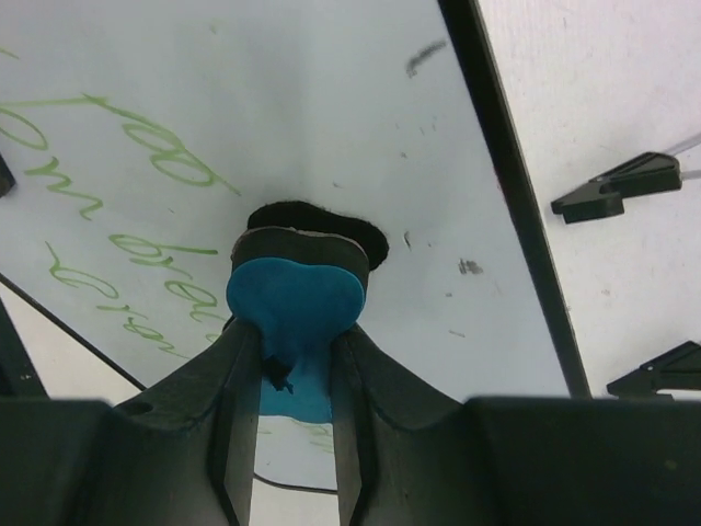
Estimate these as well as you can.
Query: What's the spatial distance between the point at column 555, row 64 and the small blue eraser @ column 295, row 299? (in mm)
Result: About 254 millimetres apart.
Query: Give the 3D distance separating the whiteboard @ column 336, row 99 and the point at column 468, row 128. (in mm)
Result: approx 29 millimetres
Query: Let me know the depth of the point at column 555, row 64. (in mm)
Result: About 292 millimetres from the camera.
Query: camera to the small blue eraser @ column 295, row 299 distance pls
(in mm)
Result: 118 millimetres.
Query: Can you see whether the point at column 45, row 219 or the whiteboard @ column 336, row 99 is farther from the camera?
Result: The point at column 45, row 219, by depth.
